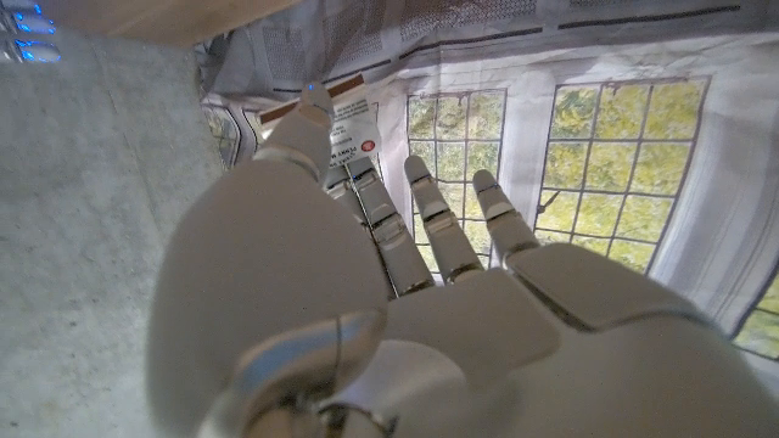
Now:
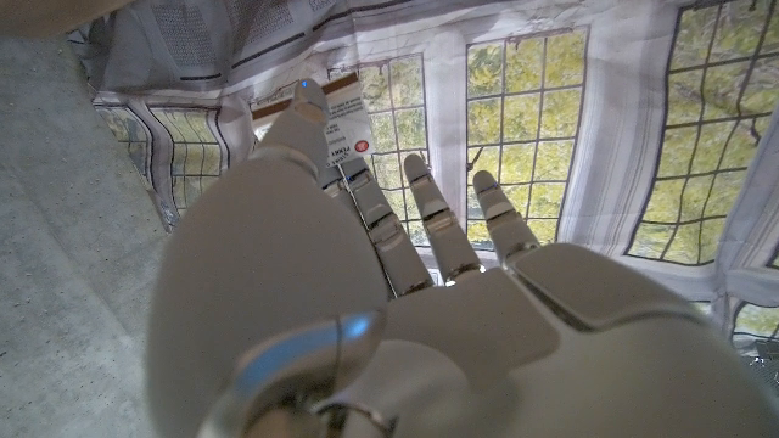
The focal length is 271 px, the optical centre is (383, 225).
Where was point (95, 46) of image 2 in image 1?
[212, 57]
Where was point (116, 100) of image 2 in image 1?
[219, 102]
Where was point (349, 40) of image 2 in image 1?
[433, 70]
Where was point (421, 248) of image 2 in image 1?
hidden
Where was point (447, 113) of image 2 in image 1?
[524, 151]
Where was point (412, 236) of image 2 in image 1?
hidden
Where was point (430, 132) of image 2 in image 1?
[502, 167]
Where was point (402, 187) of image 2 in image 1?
[462, 218]
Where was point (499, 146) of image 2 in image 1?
[579, 193]
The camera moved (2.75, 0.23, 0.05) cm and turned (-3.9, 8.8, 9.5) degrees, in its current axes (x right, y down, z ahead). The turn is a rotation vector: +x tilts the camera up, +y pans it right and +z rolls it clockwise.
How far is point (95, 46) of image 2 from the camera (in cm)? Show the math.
Same point in image 1: (212, 57)
Lens distortion: small, but non-square pixels can throw off triangulation
Depth by eye ≈ 62.4 cm
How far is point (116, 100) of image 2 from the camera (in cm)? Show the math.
Same point in image 1: (219, 102)
Lens distortion: small, but non-square pixels can throw off triangulation
Depth by eye ≈ 63.0 cm
